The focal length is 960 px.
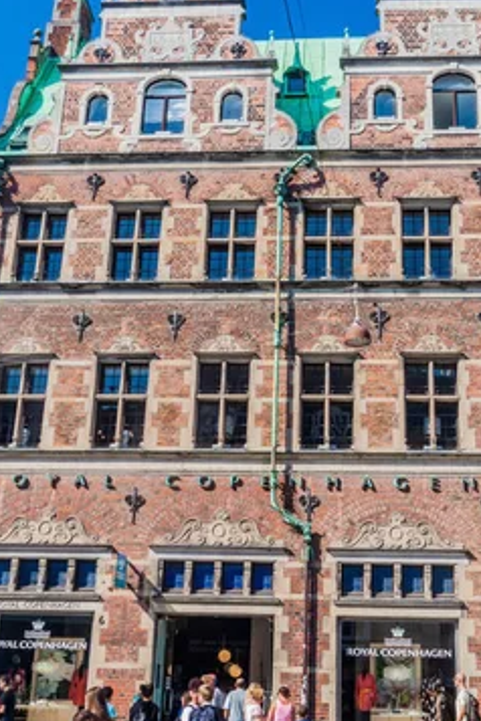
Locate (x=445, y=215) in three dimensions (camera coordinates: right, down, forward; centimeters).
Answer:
(496, -352, 2297)

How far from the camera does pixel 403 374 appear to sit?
2165cm

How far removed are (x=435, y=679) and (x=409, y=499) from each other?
146 inches

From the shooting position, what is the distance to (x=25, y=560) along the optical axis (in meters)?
21.6

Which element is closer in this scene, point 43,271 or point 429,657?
point 429,657

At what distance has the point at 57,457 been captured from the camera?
22.0 metres

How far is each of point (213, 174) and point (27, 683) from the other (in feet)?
40.9

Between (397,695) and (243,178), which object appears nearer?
(397,695)

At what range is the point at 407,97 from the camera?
23.8m

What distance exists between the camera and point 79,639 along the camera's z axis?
21021 millimetres

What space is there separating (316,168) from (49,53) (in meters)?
9.46

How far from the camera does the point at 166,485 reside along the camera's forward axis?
21.5 metres

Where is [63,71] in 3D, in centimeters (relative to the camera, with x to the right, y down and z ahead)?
(-460, -754, 2522)

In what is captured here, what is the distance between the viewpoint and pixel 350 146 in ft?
77.2

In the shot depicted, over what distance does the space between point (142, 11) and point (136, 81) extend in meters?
2.17

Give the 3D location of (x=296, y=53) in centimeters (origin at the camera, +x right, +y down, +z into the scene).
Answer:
(162, -899, 2790)

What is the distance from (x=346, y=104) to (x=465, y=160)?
3360mm

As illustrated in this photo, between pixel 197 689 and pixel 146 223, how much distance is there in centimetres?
1379

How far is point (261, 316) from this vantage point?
22.5 meters

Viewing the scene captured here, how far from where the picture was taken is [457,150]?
2293 cm

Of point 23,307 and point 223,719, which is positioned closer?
point 223,719
